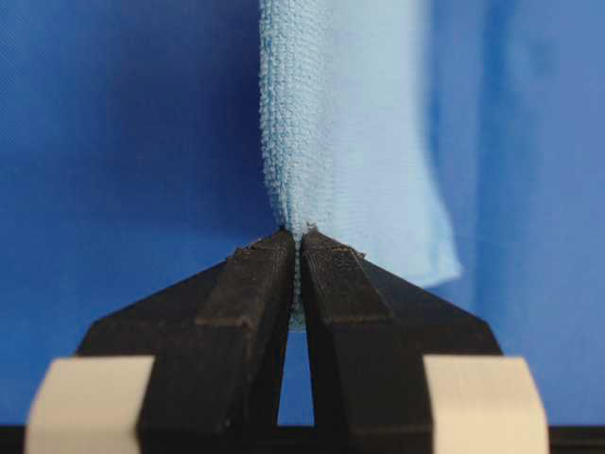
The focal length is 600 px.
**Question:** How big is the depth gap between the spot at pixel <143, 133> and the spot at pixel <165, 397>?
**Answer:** 19.3 centimeters

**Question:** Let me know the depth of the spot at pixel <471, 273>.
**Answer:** 26.5 centimeters

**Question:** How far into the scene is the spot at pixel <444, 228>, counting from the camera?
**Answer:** 26.5 centimeters

